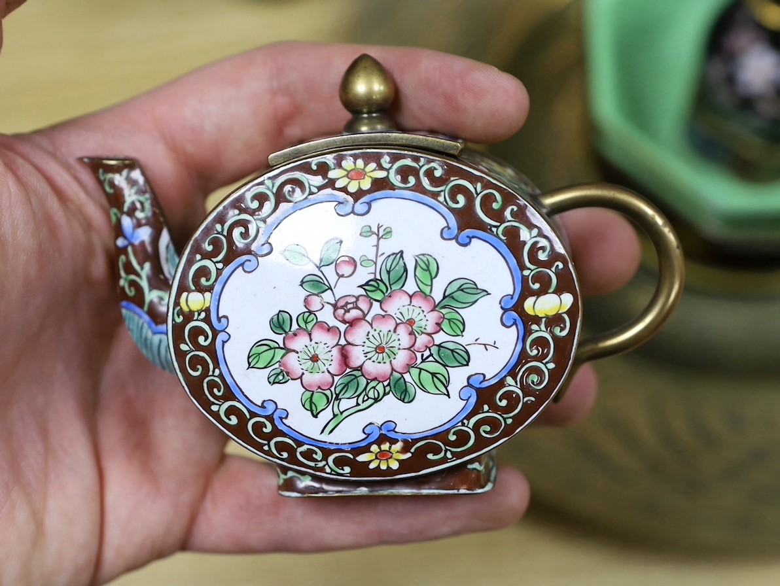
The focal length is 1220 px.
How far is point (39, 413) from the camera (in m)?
0.253
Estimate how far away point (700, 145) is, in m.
0.319
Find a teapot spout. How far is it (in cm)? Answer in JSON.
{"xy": [139, 253], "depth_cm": 23.8}
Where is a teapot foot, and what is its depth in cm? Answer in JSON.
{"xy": [413, 485], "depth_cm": 23.8}
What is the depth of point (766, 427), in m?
0.300
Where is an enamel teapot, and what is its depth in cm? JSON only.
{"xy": [373, 303], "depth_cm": 22.8}
